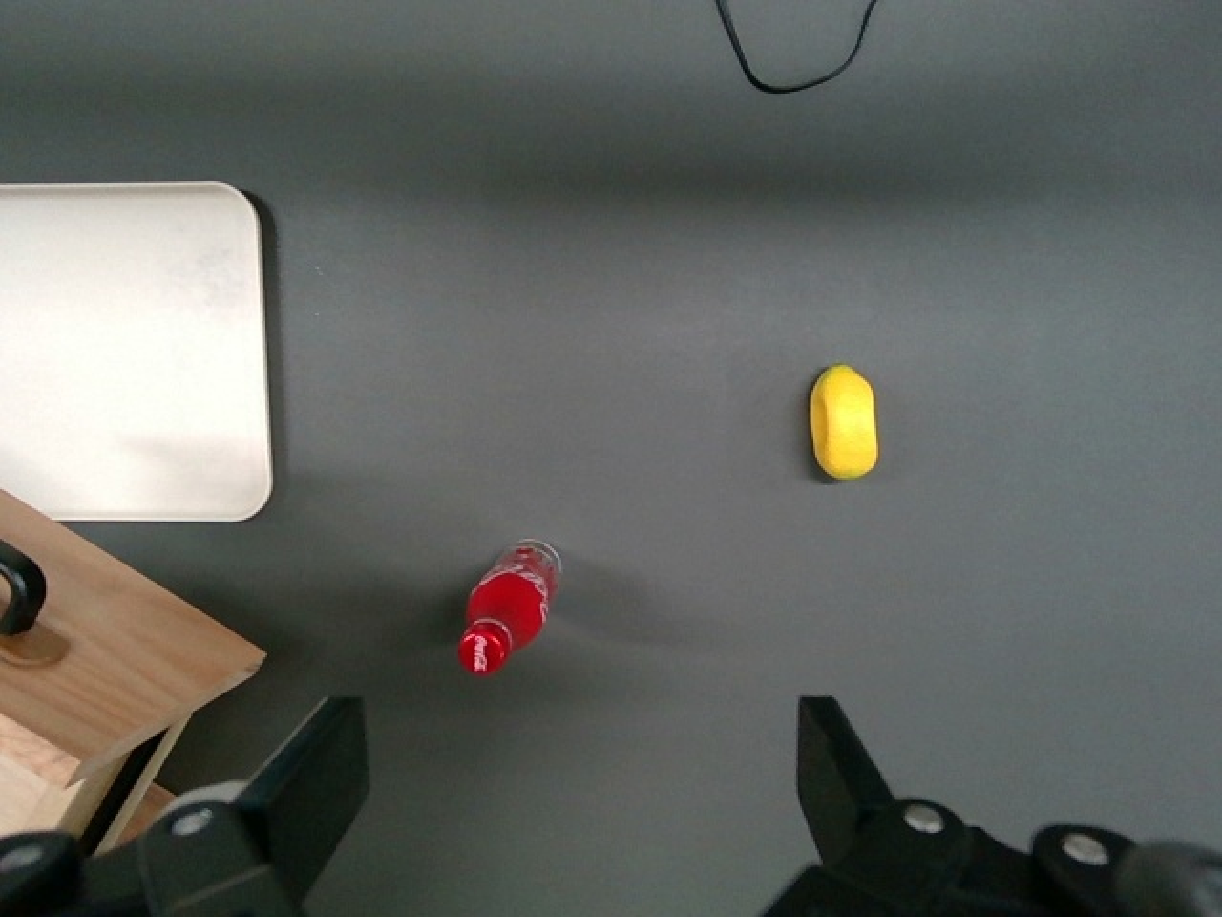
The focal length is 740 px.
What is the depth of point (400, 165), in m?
0.577
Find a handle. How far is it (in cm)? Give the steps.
Location: (27, 583)
Edge pixels: (22, 554), (22, 633)
Span in the image = 633 - 554 = 79 px
Real span ~ 3.6 cm
Depth = focal length * real span / span in the image = 740 * 3.6 / 79 = 33.7 cm
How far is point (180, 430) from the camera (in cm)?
60.2
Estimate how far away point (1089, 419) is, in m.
0.584
